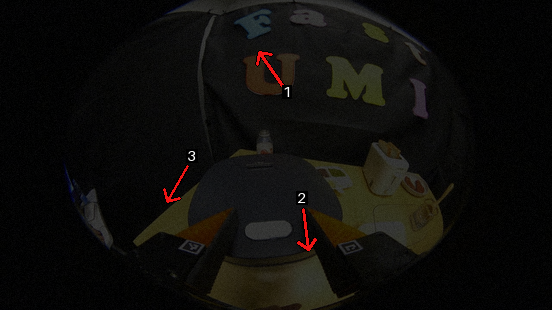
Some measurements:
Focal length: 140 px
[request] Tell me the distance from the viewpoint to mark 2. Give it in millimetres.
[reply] 106 millimetres
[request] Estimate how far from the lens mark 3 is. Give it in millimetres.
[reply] 678 millimetres
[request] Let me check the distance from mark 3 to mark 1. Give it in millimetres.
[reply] 1193 millimetres
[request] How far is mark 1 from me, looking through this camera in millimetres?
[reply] 547 millimetres
